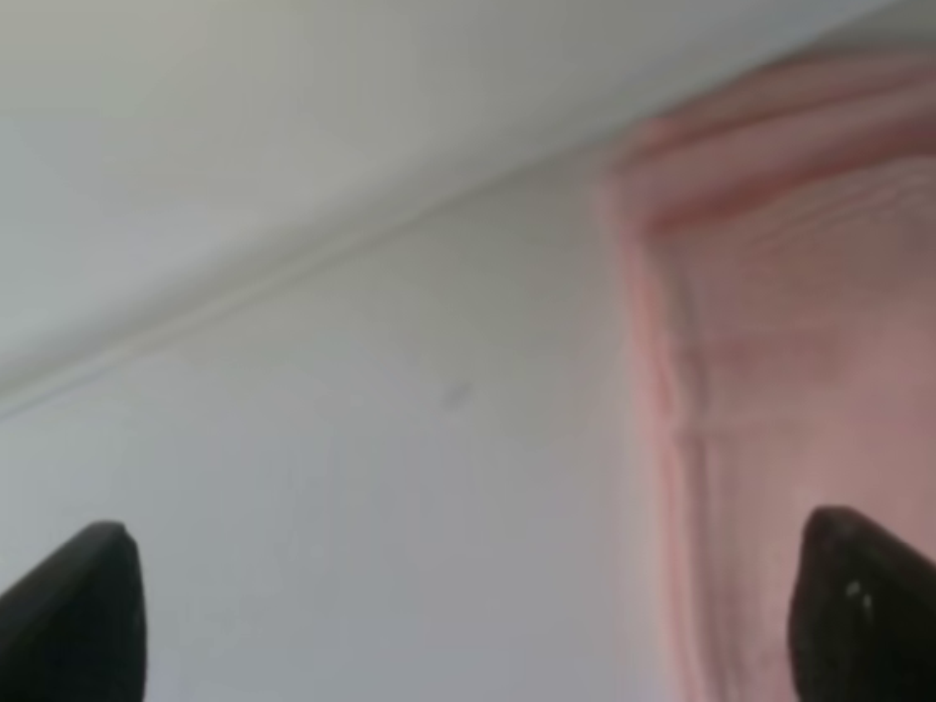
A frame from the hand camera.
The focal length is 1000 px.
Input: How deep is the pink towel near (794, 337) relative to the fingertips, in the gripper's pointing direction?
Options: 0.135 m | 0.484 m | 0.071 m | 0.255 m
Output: 0.071 m
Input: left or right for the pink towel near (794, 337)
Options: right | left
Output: right
